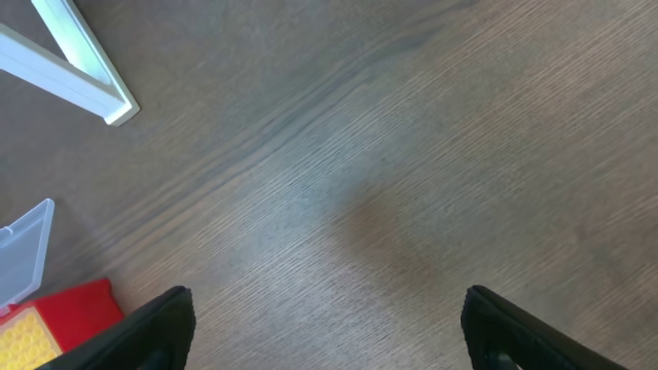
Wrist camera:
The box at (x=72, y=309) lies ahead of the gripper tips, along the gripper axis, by 9 centimeters.
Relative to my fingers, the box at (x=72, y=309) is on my left.
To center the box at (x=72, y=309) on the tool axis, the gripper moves 18 centimeters left and 11 centimeters down.
